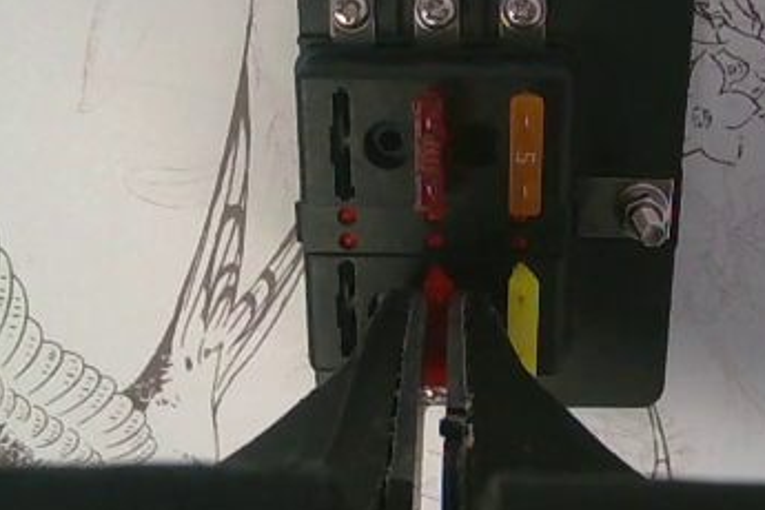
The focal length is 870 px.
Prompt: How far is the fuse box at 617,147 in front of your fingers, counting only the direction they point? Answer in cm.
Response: 2.9 cm

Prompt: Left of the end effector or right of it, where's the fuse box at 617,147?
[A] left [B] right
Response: [B] right

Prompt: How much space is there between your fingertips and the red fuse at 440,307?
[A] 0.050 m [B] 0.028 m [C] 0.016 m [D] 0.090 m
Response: [C] 0.016 m

